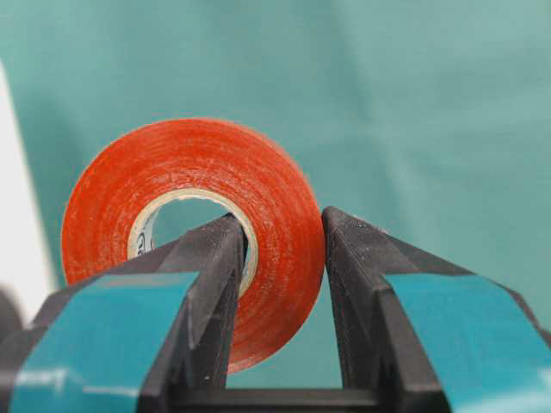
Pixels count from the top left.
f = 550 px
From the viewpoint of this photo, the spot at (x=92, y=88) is 260 mm away.
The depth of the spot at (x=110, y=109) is 258 mm.
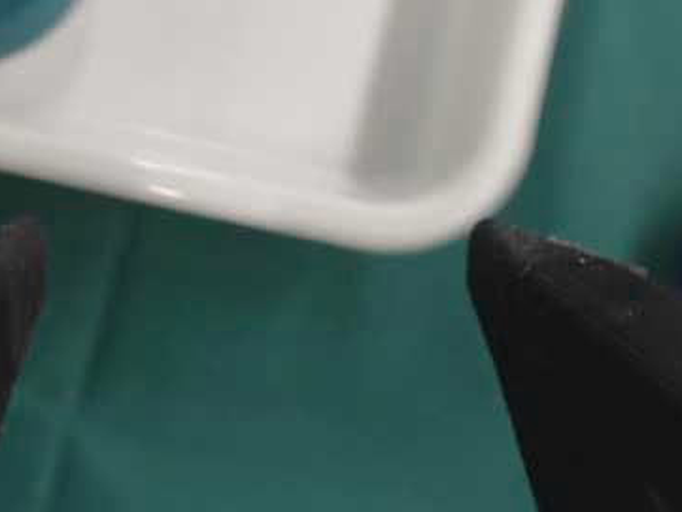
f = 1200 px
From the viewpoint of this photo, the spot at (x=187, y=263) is 308 mm away.
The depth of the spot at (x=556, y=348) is 135 mm.
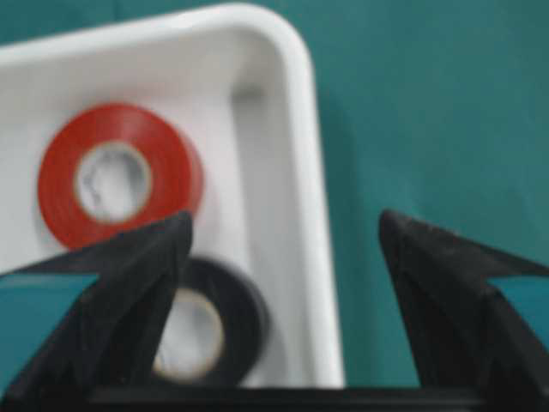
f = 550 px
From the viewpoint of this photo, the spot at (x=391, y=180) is 238 mm away.
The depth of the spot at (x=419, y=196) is 235 mm.
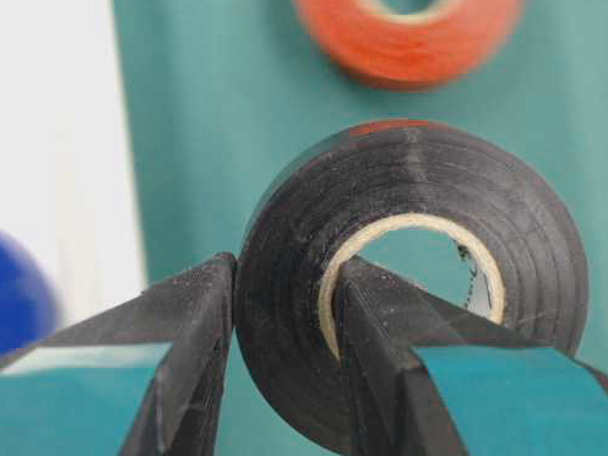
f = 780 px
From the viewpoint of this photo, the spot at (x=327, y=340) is 146 mm away.
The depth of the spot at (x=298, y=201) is 140 mm.
